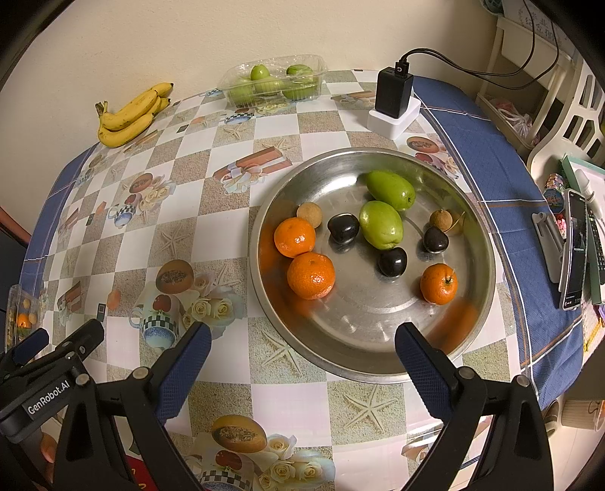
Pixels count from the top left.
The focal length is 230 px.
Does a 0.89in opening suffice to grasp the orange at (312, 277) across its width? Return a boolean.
false
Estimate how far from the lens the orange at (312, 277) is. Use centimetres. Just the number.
18.3
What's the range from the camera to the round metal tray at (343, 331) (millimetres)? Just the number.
194
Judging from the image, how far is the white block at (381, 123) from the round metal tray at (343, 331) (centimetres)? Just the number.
27.6
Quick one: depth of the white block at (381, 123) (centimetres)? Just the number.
27.2
